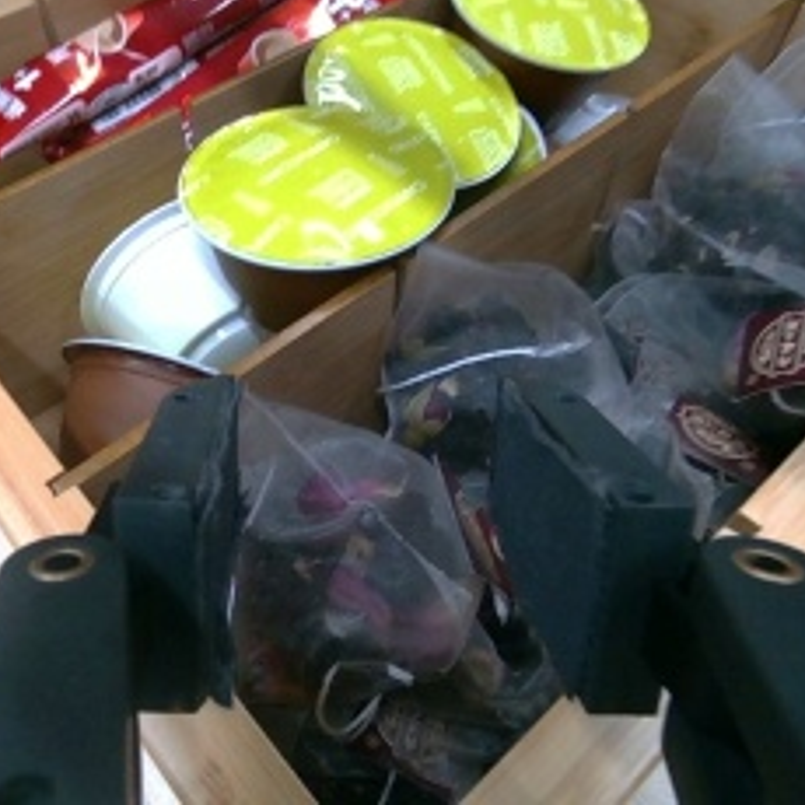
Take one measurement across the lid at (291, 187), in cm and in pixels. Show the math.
Actual size ~ 5.2 cm
Edges: (180, 187), (453, 187)
Apparent size = 453 - 180 = 273 px
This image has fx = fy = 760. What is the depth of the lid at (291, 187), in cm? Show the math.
Distance = focal length * actual size / apparent size = 760 * 5.2 / 273 = 14.5 cm
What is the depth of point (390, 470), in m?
0.11
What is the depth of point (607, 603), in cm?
7.1
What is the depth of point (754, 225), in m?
0.15
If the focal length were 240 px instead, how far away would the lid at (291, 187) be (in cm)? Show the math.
Distance = focal length * actual size / apparent size = 240 * 5.2 / 273 = 4.6 cm
